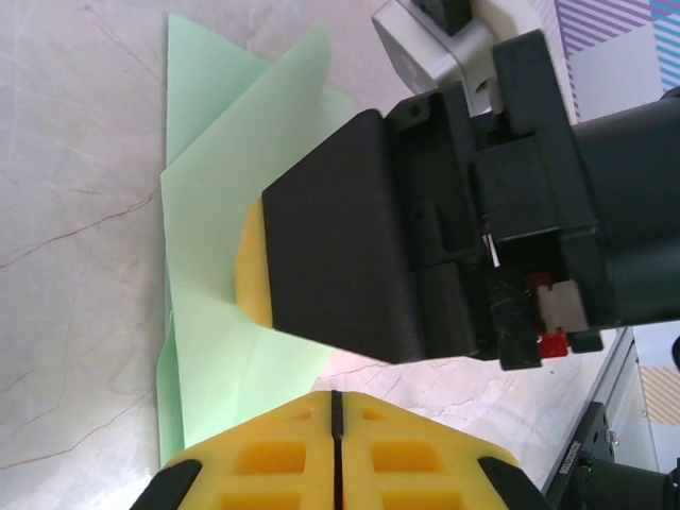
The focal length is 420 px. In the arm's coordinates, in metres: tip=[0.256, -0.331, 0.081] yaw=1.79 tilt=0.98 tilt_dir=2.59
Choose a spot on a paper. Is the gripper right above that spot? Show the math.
Paper: pixel (239, 369)
Where the gripper would land: (198, 389)
Error right in the image ≈ 0.016 m
Error up in the image ≈ 0.006 m
Image right, in the arm's axes = (cos(yaw), sin(yaw)) = (cos(1.79), sin(1.79)) = (-0.217, 0.976)
Image up, in the arm's axes = (-sin(yaw), cos(yaw)) = (-0.976, -0.217)
Move = error right · image right + error up · image up = 0.016 · (-0.217, 0.976) + 0.006 · (-0.976, -0.217) = (-0.009, 0.014) m
Target = tip + move = (0.256, -0.331) + (-0.009, 0.014) = (0.247, -0.317) m
Distance to move = √((-0.009)² + 0.014²) = 0.017 m
Lined up (within 0.02 m)? 0.017 < 0.02, so yes
